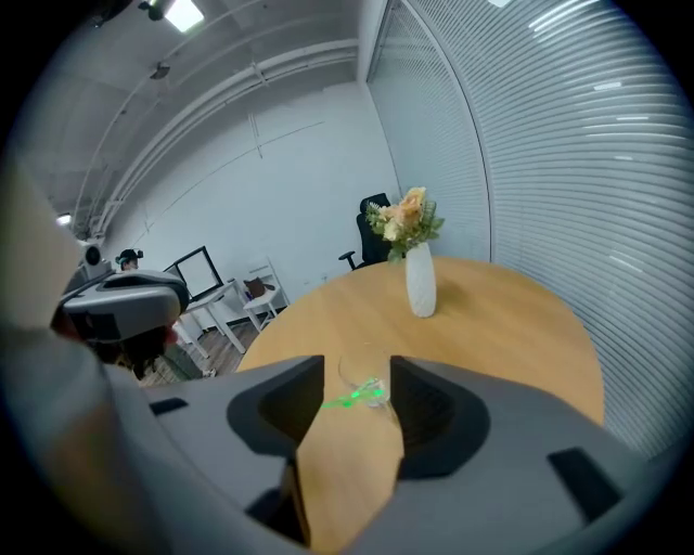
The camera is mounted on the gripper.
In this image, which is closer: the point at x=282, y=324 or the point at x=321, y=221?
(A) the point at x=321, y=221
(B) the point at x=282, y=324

(B)

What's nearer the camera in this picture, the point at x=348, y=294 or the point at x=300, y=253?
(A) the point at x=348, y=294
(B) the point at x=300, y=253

(A)

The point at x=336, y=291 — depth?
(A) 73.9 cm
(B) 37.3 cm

(A)

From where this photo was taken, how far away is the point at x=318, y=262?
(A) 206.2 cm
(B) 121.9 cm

(A)

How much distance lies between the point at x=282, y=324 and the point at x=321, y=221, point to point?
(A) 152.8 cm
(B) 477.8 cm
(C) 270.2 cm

(A)

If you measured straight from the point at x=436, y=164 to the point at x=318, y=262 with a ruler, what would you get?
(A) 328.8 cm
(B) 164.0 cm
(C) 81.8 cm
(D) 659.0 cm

(B)

